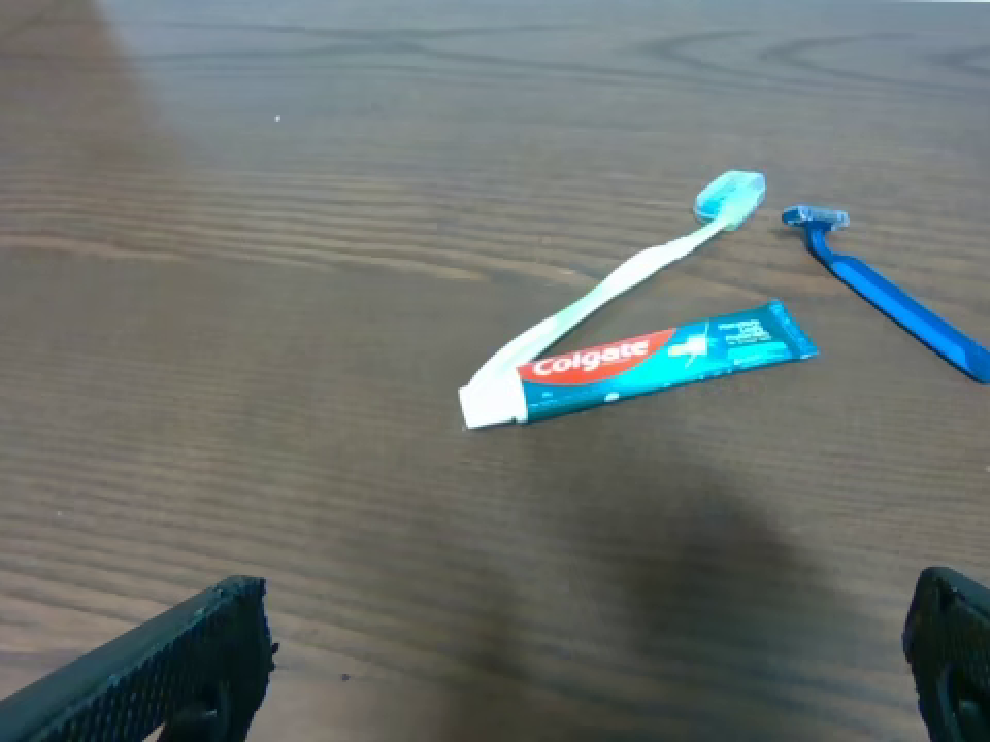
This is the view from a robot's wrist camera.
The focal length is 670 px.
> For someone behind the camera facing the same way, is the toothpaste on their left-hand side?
No.
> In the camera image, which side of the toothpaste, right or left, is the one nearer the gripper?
Left.
